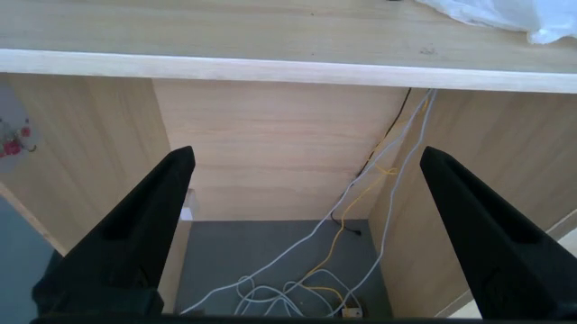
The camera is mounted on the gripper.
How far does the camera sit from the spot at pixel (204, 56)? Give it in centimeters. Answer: Roughly 24.3cm.
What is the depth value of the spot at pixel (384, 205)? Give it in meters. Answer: Roughly 1.086m.
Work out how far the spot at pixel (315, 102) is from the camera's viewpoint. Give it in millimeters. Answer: Roughly 826mm.
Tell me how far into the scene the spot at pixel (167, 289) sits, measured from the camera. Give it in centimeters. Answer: Roughly 94.7cm.
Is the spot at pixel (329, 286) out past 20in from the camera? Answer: Yes.
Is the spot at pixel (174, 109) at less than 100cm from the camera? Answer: Yes.
